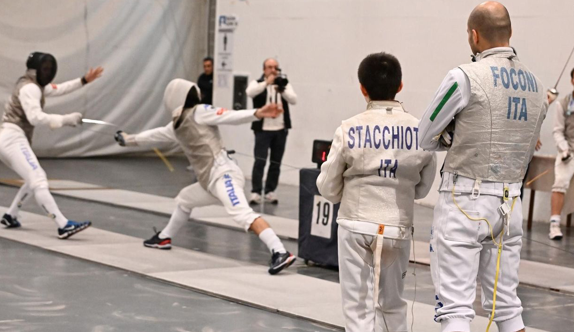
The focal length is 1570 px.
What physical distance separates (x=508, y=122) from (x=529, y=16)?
1086cm

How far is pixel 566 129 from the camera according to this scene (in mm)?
14458

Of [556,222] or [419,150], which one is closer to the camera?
[419,150]

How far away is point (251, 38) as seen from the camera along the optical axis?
2224cm

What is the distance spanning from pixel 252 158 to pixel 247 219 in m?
11.7

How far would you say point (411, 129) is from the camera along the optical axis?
6.04 meters

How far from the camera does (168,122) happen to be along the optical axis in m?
27.2

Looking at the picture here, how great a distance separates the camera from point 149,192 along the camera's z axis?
1838 centimetres

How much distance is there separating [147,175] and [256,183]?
5025mm

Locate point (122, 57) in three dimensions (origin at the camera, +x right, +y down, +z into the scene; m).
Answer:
(-2.72, -1.79, 25.97)

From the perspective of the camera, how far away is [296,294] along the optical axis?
360 inches

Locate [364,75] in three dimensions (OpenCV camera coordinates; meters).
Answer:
(0.30, -0.35, 6.12)

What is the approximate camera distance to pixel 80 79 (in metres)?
13.1

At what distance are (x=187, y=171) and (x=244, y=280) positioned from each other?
44.5ft

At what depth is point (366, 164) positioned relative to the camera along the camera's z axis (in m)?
5.93

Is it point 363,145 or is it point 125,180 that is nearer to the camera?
point 363,145

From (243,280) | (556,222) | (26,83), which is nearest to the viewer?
(243,280)

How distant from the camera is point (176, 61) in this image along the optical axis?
27.2 m

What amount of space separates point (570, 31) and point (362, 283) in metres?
10.0

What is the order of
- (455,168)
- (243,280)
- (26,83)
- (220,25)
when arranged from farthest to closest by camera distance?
(220,25) > (26,83) > (243,280) > (455,168)

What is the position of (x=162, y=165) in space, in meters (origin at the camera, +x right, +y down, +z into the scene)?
(-1.97, -0.01, 24.91)

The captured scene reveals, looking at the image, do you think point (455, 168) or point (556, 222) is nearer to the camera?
point (455, 168)

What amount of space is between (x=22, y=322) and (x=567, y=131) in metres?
7.92
